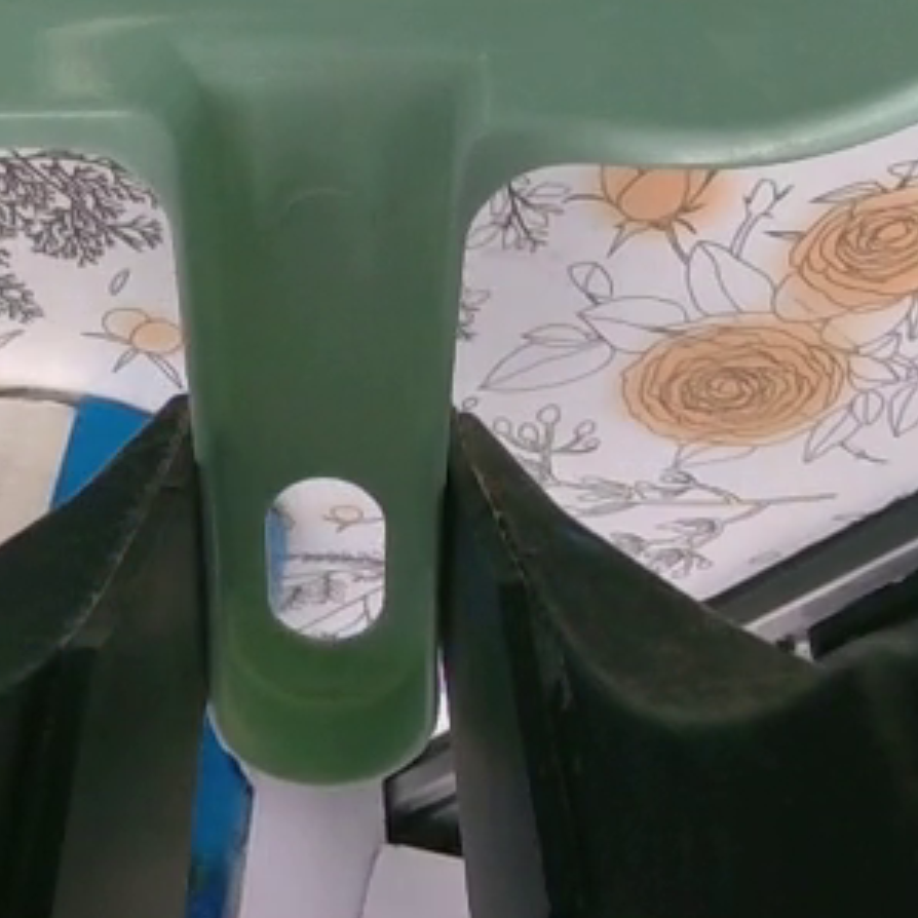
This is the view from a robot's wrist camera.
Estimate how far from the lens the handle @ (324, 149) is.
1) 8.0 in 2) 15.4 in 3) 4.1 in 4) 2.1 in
3) 4.1 in
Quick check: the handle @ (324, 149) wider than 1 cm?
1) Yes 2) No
1) Yes
